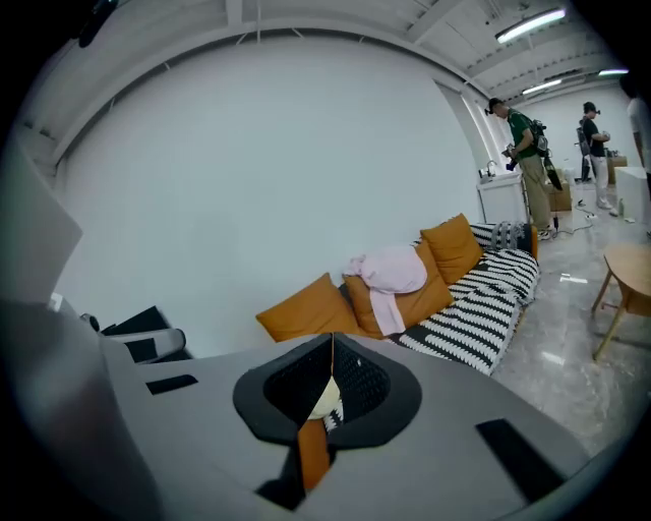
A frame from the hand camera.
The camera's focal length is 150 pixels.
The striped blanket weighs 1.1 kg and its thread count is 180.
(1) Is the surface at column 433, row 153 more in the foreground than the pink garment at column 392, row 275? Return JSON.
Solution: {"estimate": false}
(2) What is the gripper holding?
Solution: Nothing that can be seen
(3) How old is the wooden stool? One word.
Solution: Unknown
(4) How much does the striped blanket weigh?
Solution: 1.1 kg
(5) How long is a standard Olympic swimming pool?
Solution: 50 metres
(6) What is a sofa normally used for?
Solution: Sitting or lounging
